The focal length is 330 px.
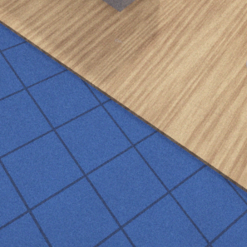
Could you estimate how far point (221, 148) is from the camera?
0.539ft

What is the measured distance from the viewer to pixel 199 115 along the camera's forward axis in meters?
0.17

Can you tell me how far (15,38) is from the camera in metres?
0.18

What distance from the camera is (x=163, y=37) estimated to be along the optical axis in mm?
195

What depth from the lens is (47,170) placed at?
14.8cm

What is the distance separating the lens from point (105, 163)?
15.4 cm

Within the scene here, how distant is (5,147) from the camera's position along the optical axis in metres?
0.15

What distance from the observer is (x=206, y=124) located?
0.558ft
